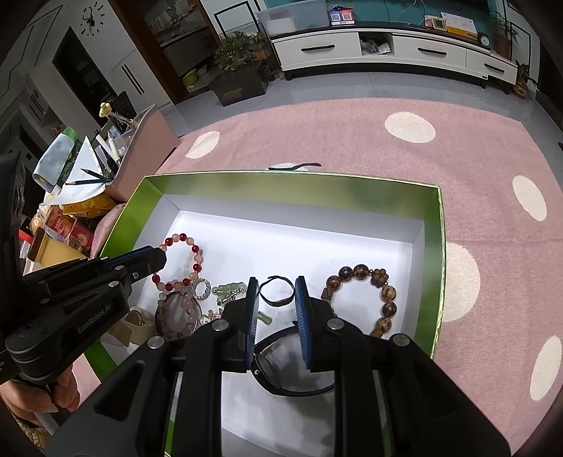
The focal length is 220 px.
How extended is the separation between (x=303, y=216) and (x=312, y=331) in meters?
0.113

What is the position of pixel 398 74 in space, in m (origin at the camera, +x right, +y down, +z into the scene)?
(0.866, -1.109, 1.087)

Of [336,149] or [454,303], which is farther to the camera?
[336,149]

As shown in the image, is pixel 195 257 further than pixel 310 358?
Yes

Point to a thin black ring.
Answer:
(276, 292)

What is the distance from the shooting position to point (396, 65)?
1.048m

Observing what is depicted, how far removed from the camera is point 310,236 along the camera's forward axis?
0.190 meters

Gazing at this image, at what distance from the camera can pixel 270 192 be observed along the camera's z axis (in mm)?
162

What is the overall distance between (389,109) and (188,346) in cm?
34.4

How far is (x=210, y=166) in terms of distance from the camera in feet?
0.987

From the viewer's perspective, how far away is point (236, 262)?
0.659ft

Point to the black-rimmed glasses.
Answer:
[292, 362]

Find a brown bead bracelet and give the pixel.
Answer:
(366, 295)

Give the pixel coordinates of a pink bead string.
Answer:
(178, 316)

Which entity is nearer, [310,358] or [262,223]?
[310,358]

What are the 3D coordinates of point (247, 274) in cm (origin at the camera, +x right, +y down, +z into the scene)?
(-2.8, 4.2, 19.1)

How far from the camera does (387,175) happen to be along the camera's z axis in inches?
7.84

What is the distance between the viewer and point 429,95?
2.983 feet

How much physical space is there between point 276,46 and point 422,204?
162.6 centimetres

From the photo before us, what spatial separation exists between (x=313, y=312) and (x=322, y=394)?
9.2 cm

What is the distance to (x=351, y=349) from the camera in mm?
62
